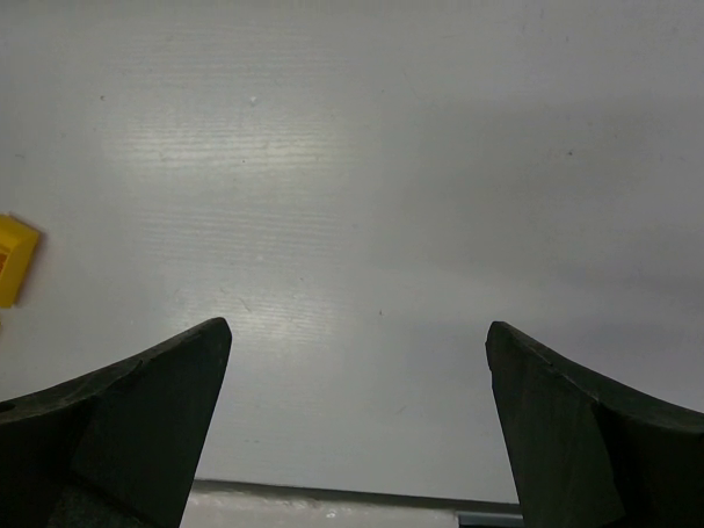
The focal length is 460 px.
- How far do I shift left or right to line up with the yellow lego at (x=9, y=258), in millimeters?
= 249 left
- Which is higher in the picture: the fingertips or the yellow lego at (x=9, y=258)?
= the yellow lego at (x=9, y=258)
